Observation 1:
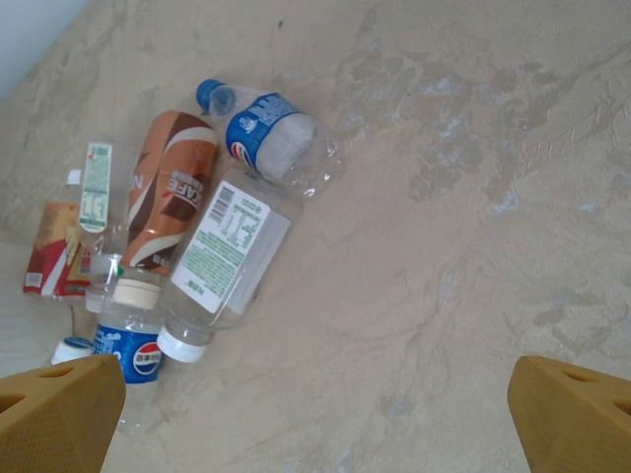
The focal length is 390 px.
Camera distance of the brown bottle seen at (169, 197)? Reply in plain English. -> 0.304 metres from the camera.
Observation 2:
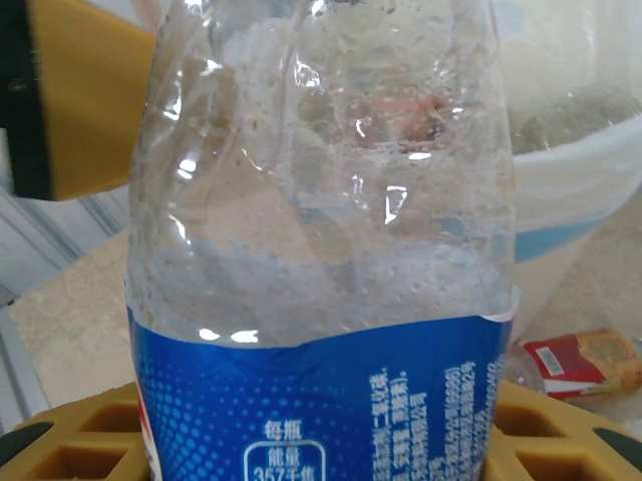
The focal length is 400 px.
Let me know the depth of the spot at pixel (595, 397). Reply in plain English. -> Estimated at 0.334 metres.
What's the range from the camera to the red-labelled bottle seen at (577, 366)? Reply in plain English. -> About 0.334 metres.
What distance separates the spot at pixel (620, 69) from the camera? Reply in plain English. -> That's 0.265 metres.
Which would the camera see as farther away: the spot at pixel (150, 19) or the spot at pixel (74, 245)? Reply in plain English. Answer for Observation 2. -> Probably the spot at pixel (74, 245).
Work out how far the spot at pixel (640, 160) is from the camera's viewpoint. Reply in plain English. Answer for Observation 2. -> The camera is 0.176 metres from the spot at pixel (640, 160).
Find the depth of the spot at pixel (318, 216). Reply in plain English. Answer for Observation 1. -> 0.318 metres.
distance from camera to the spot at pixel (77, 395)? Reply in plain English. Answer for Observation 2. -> Looks like 0.455 metres.
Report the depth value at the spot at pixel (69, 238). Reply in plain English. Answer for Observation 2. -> Roughly 0.650 metres.
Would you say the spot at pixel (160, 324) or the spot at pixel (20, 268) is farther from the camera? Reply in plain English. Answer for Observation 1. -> The spot at pixel (20, 268) lies farther out.
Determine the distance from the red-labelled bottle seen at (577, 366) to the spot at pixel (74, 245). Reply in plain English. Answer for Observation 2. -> ~0.717 metres
